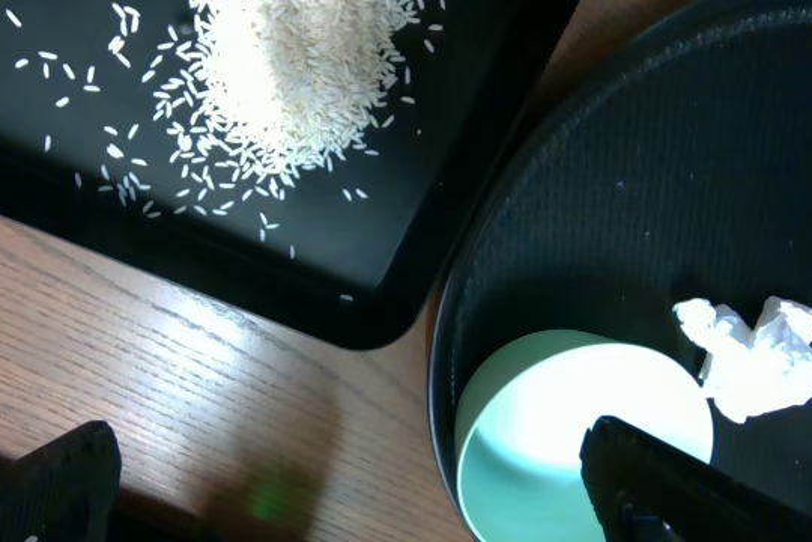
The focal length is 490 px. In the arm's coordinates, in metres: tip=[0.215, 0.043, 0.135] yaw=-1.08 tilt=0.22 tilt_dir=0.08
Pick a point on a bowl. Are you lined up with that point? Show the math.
Bowl: at (564, 377)
Spot straight below the gripper: (324, 264)
Gap right in the picture: about 0.125 m
Gap up in the picture: about -0.059 m
Picture right, in the arm's axes = (cos(yaw), sin(yaw)) = (cos(-1.08), sin(-1.08)) = (0.471, -0.882)
Picture up, in the arm's axes = (-sin(yaw), cos(yaw)) = (0.882, 0.471)
Move = gap right * picture right + gap up * picture up = 0.125 * (0.471, -0.882) + (-0.059) * (0.882, 0.471) = (0.007, -0.138) m
New position = tip + move = (0.215, 0.043) + (0.007, -0.138) = (0.222, -0.095) m
Length of the move = sqrt(0.007^2 + (-0.138)^2) = 0.138 m
Lined up (within 0.02 m)? 0.138 >= 0.02, so no
